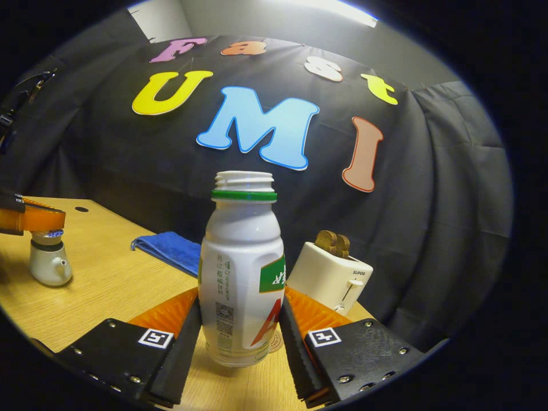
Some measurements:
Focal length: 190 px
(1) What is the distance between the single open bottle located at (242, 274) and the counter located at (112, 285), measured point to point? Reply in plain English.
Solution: approx 11.7in
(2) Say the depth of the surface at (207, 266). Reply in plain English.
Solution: It's about 3.5in away.
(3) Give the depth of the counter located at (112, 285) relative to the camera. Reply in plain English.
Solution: I'd estimate 7.4in.
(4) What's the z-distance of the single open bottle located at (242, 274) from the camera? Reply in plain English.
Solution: The single open bottle located at (242, 274) sits about 3.3in away.
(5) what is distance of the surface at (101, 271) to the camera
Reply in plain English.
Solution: Roughly 7.9in.
